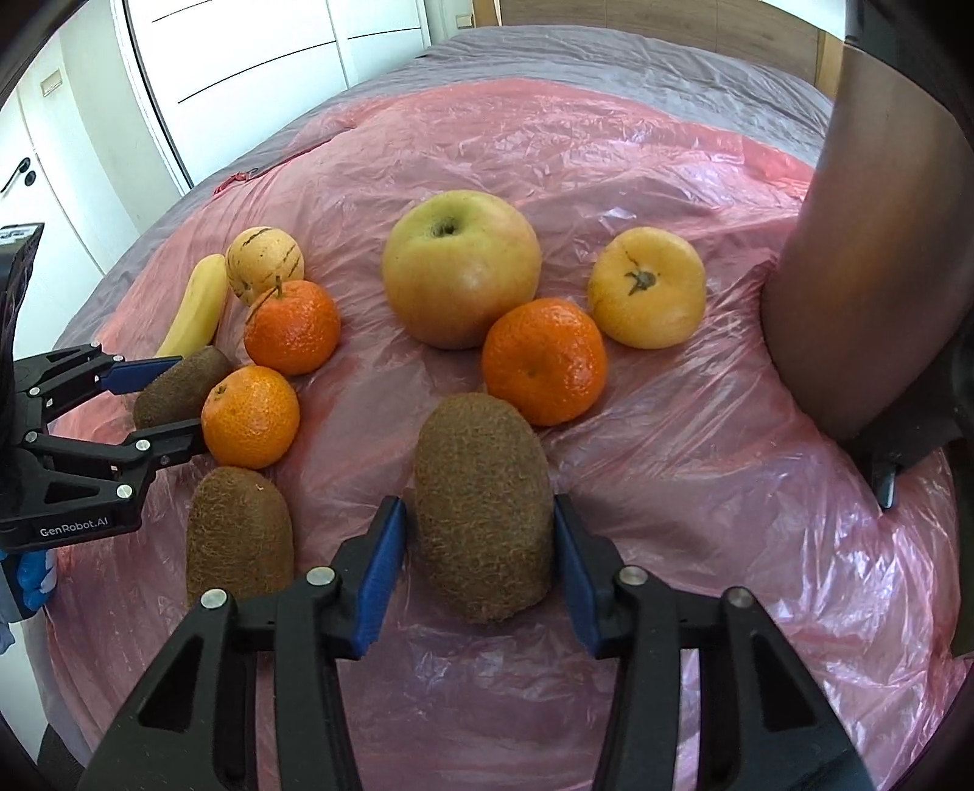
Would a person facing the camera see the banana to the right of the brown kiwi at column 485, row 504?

yes

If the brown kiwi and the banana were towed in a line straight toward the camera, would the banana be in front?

no

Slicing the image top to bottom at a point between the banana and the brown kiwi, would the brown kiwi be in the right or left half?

right

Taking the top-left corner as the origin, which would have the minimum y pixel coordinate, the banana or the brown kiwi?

the banana

